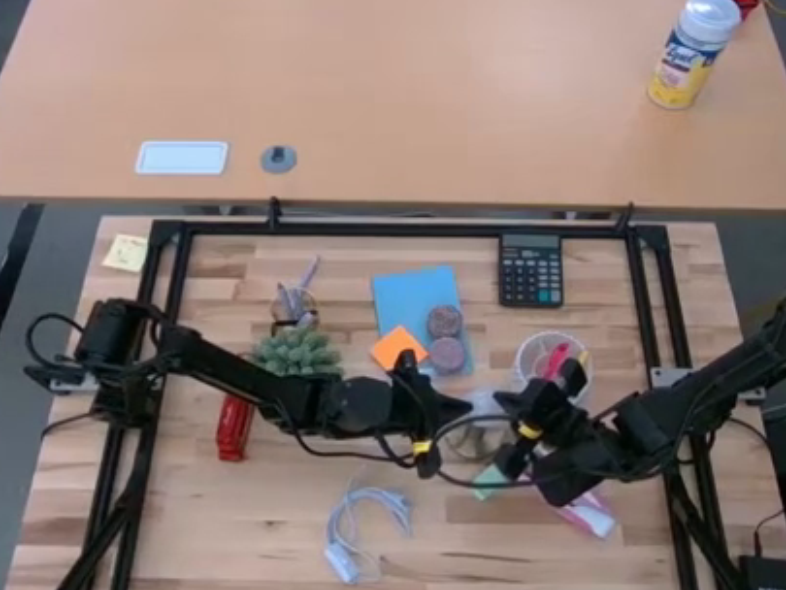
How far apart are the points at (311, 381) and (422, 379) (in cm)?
14.7
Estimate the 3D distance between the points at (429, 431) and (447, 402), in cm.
5.3
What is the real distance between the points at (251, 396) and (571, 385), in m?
0.418
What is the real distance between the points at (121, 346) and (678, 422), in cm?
62.8
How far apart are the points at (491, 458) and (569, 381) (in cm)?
14.8
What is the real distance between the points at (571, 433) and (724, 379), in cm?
18.8
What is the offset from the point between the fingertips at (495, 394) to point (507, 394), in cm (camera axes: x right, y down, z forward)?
1.3, -0.2, -2.1
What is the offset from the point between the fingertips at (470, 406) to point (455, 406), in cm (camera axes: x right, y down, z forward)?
-2.3, -0.1, -0.8
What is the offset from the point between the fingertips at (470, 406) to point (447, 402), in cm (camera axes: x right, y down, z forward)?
-3.5, -0.8, -2.1
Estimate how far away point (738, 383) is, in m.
0.673
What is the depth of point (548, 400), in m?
0.768
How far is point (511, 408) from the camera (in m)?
0.852
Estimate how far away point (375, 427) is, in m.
0.833
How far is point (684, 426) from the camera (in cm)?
68.2
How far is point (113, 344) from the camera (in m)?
0.689
